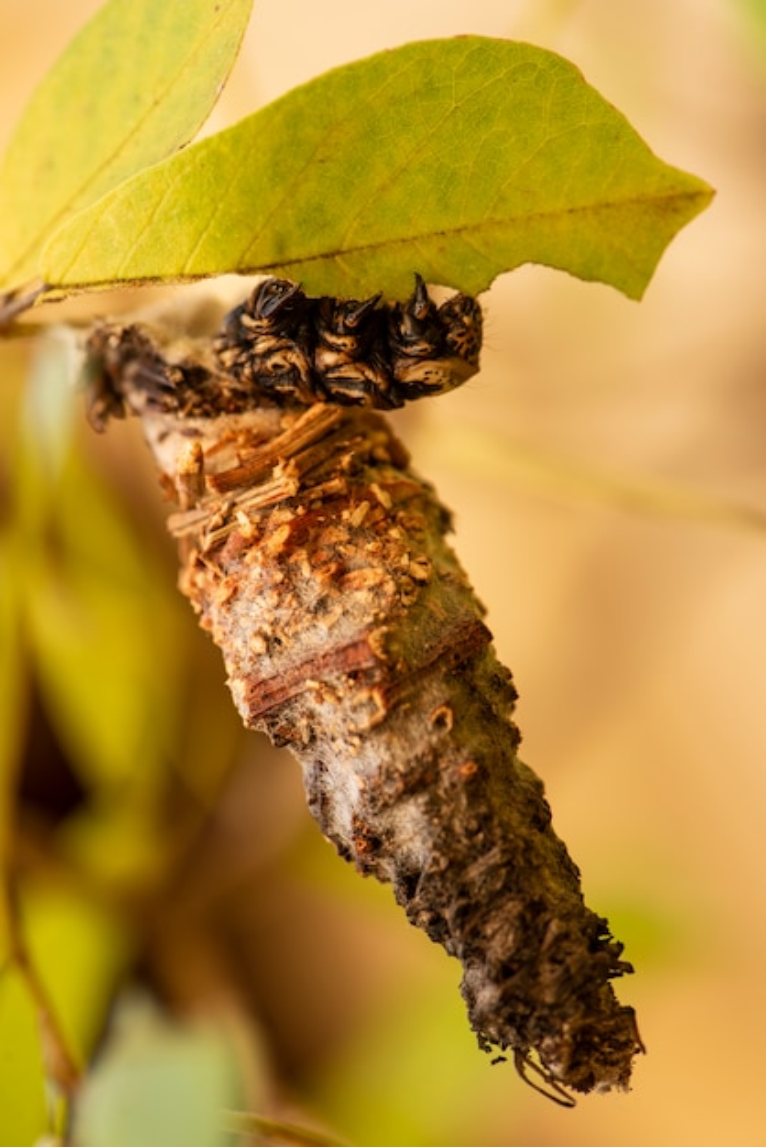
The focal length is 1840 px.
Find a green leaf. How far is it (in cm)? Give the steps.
Location: (402, 185)
Edges: (50, 246), (699, 180)
Size in pixels = sqrt((699 - 50)^2 + (246 - 180)^2) = 652 px
Real size: about 2.8 cm
Distance from the camera = focal length * real size / size in pixels = 1840 * 2.8 / 652 = 7.9 cm
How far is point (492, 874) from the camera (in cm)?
7.7
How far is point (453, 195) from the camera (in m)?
0.080
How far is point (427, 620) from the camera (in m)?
0.080
